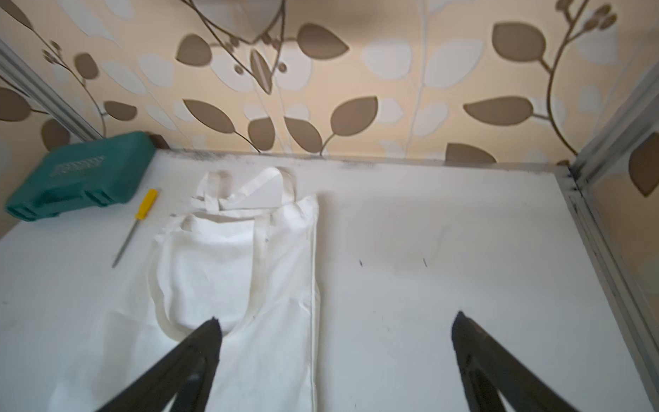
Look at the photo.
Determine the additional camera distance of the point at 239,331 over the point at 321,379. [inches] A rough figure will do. 2 inches.
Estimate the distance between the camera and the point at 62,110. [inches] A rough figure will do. 22 inches.
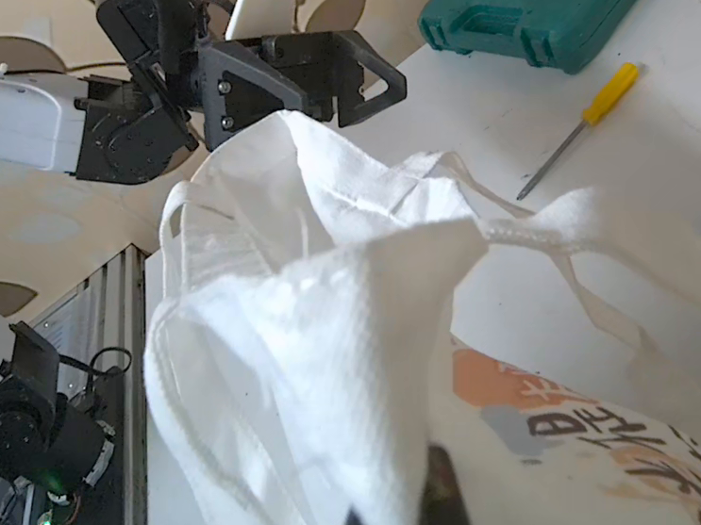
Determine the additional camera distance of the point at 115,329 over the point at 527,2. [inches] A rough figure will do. 7 inches.
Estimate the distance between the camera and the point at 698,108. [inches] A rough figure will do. 20 inches.
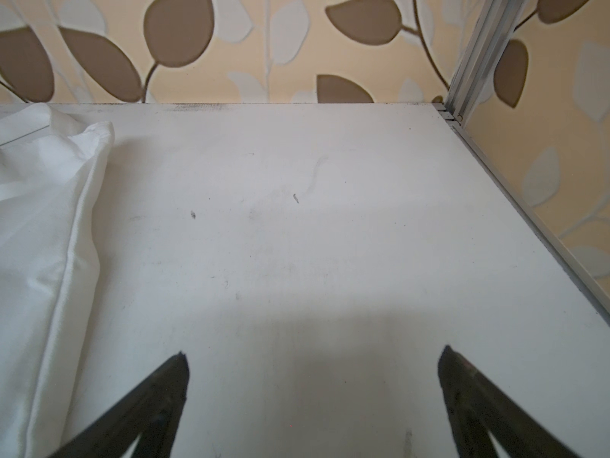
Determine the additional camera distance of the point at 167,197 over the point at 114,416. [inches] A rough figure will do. 7 inches.
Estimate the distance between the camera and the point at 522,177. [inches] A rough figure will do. 11 inches.
